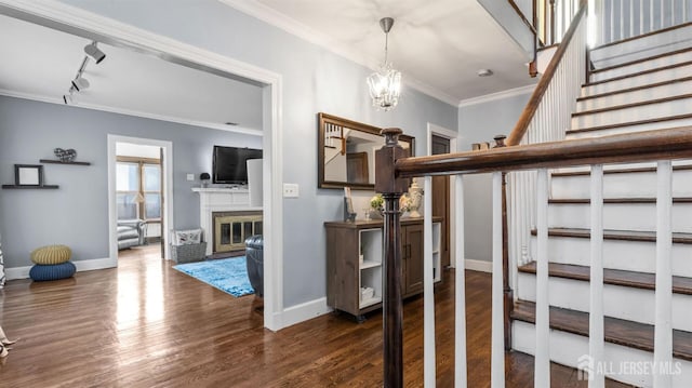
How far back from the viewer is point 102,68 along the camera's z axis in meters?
3.63

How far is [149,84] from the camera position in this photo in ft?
13.5

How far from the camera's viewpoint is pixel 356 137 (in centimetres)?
339

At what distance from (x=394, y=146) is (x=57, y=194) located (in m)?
5.63

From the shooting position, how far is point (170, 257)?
568 centimetres

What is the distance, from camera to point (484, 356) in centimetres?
214

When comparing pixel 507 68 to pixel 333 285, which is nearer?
pixel 333 285

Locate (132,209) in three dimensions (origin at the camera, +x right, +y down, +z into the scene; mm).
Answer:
(-5108, 362, 7824)

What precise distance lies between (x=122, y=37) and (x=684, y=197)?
3.44 metres

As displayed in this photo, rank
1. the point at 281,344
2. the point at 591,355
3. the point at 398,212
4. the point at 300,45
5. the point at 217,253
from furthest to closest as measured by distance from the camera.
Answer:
the point at 217,253 > the point at 300,45 > the point at 281,344 > the point at 398,212 > the point at 591,355

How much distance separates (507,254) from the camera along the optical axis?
216cm

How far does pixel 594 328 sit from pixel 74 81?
4.90 meters

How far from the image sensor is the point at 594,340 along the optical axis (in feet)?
2.21

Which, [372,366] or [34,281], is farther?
[34,281]

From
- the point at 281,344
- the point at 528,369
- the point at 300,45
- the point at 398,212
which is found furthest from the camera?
the point at 300,45

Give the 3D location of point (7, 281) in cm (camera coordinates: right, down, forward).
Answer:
(-436, 113, 421)

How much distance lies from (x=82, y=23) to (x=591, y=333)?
2532mm

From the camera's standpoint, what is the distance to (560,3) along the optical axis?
12.6 ft

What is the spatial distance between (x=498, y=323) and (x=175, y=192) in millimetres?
6020

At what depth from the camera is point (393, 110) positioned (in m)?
3.89

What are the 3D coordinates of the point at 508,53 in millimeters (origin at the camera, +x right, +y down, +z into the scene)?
(1670, -1443, 3357)

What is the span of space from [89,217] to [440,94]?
5.46 meters

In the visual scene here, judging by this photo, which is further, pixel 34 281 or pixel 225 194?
pixel 225 194
